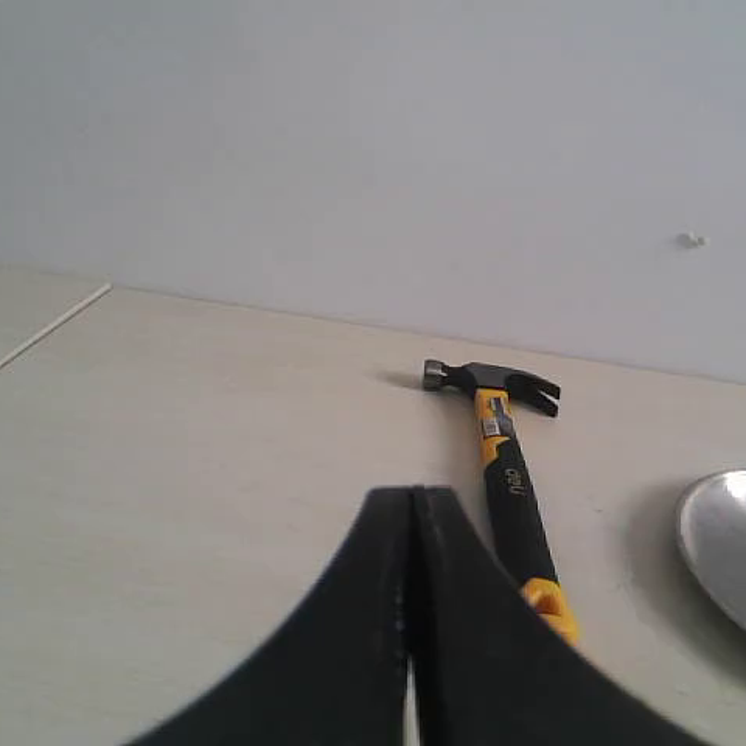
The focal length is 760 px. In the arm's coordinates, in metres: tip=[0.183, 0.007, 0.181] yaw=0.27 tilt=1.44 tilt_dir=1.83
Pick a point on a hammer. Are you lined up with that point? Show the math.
Hammer: at (502, 484)
Where the gripper would land if lowered vertically: below the picture
Offset right in the picture ~ 0.076 m
Offset up in the picture ~ 0.279 m
Picture right, in the arm's axes = (cos(yaw), sin(yaw)) = (cos(0.27), sin(0.27)) = (0.964, 0.267)
Picture up, in the arm's axes = (-sin(yaw), cos(yaw)) = (-0.267, 0.964)
Move = offset right * picture right + offset up * picture up = 0.076 * (0.964, 0.267) + 0.279 * (-0.267, 0.964) = (-0.001, 0.289) m
Target = tip + move = (0.183, 0.007) + (-0.001, 0.289) = (0.182, 0.296) m
Distance to move = sqrt((-0.001)**2 + 0.289**2) = 0.289 m
Lined up (within 0.02 m)? 0.289 >= 0.02, so no
